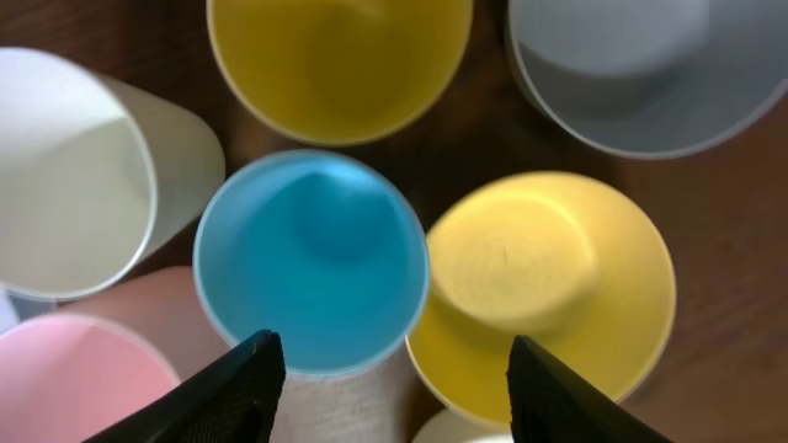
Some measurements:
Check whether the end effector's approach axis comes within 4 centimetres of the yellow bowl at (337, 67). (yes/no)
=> No.
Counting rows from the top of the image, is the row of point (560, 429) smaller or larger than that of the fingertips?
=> Larger.
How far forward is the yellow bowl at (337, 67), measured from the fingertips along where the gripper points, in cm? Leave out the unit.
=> 13.4
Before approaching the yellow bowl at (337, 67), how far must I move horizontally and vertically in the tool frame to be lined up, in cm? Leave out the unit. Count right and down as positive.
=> [-2.6, -5.8]
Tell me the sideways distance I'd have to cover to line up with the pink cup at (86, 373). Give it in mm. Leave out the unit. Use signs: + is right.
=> -137
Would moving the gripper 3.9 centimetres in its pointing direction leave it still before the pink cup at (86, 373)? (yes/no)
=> Yes.
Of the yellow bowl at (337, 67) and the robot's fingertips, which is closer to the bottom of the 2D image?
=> The robot's fingertips.
